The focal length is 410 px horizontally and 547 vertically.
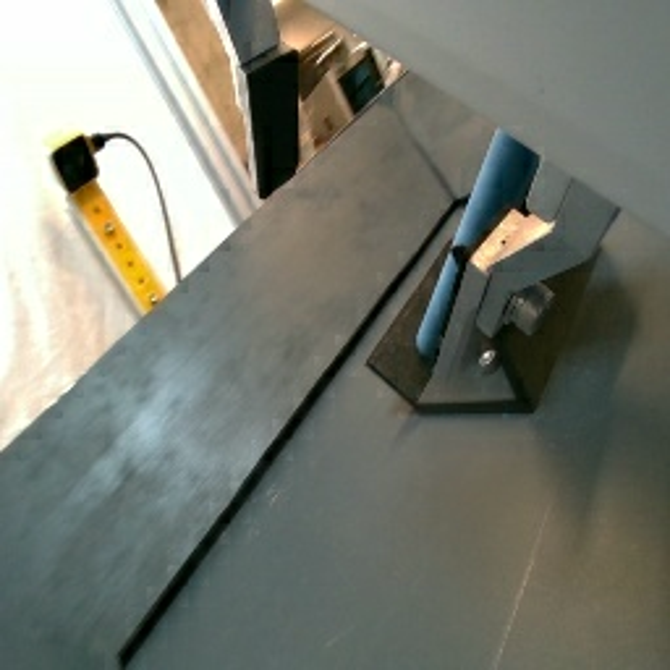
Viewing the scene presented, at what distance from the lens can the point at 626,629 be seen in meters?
0.120

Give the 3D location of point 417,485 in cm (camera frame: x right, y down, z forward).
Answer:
(4.9, 6.0, 22.1)

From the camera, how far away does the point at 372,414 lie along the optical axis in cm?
30.8

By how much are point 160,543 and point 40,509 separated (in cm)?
11.3

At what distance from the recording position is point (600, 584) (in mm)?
131

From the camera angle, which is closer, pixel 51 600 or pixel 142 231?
pixel 51 600

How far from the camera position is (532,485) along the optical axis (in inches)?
6.85

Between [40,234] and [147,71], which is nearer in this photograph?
[40,234]

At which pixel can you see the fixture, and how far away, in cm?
[511,354], 19.7 cm

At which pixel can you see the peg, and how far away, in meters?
(490,197), 0.191 meters

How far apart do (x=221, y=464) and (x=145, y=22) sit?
0.463 metres

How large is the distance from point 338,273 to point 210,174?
0.819ft

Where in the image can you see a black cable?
(158, 176)

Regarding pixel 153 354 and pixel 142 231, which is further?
pixel 142 231

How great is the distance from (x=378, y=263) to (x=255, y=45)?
346mm

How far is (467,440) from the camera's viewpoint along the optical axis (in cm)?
21.9

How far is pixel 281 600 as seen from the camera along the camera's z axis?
23.1 centimetres

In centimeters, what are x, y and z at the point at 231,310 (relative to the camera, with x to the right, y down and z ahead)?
(-10.4, -2.3, 44.8)

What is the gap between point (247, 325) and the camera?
436 mm

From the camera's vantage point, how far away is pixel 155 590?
31.0cm
